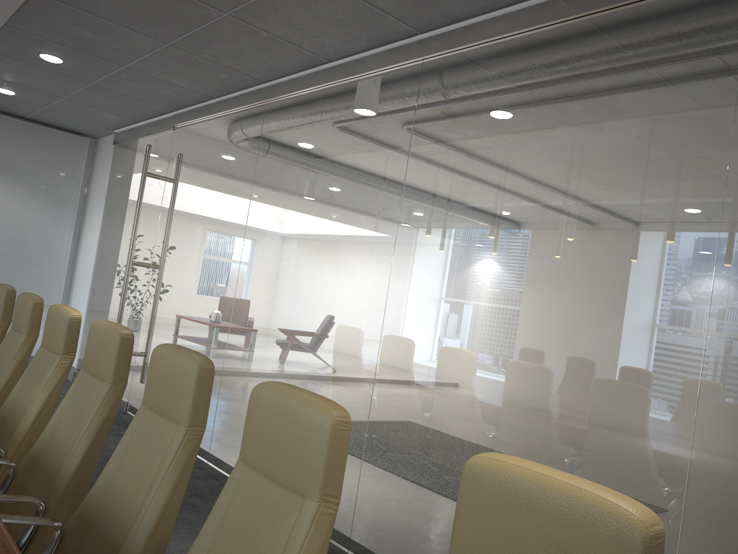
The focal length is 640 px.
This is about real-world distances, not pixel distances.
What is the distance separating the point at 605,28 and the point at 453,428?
227cm

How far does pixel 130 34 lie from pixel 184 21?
705mm

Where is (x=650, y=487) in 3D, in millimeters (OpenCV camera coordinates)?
(1215, 907, 2759)

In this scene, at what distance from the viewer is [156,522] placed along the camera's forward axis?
7.08ft

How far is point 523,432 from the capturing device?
3.27 meters

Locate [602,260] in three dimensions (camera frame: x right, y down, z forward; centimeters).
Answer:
(113, -8, 308)

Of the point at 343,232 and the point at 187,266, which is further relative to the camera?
the point at 187,266

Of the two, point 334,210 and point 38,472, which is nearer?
point 38,472

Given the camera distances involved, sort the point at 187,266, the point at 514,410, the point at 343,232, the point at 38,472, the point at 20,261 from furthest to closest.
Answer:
1. the point at 20,261
2. the point at 187,266
3. the point at 343,232
4. the point at 514,410
5. the point at 38,472

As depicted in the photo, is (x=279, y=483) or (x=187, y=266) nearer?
(x=279, y=483)

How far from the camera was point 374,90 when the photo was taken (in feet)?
15.1

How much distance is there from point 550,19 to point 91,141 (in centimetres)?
801

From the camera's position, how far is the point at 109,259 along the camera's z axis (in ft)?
27.3

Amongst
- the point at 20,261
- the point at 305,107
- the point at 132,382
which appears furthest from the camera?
the point at 20,261

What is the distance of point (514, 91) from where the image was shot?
364cm

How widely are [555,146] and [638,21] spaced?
2.29 feet

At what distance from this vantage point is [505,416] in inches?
133

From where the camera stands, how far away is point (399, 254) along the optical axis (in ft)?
13.7

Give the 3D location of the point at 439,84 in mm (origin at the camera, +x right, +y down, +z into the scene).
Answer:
(452, -1241, 4113)

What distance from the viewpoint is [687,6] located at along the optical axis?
2.94 m

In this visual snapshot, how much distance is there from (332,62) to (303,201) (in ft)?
3.61

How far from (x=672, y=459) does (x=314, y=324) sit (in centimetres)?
269

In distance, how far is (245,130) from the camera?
601 cm
